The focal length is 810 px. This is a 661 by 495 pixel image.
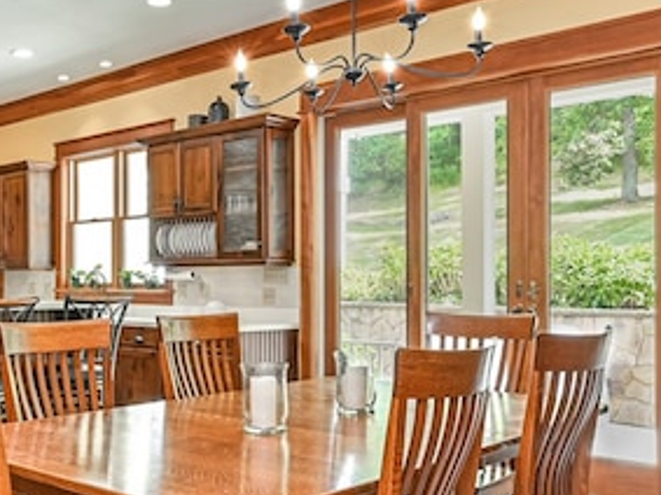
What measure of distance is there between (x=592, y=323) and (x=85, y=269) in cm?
418

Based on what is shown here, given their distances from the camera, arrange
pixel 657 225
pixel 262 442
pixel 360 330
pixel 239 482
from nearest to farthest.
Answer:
1. pixel 239 482
2. pixel 262 442
3. pixel 657 225
4. pixel 360 330

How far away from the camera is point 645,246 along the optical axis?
14.0 ft

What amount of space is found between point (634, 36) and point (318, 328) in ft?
7.54

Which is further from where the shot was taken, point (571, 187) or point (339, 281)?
point (339, 281)

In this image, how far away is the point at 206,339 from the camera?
3083 millimetres

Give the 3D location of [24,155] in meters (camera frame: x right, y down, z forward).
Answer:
(-2.80, -0.86, 7.14)

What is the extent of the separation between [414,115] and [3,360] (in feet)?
10.3

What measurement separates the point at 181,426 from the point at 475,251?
281 centimetres

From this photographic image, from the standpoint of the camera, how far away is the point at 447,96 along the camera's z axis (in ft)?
15.8

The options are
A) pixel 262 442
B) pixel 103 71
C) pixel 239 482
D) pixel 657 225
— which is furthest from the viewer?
pixel 103 71

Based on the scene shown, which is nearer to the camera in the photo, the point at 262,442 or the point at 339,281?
the point at 262,442

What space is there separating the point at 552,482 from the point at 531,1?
2956 millimetres

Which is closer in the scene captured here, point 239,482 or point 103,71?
point 239,482

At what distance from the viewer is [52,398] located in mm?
2532

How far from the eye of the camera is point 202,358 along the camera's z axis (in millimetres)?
3071

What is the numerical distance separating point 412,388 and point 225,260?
385 cm

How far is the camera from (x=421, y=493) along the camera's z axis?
1.71 metres

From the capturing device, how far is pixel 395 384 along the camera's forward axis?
1626mm

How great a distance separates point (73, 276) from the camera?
21.6 feet

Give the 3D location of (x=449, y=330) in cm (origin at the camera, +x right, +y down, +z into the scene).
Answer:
(47, 35, 344)

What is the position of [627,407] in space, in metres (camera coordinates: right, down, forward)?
(1.42, 0.80, 4.28)

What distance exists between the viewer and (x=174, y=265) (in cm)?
580
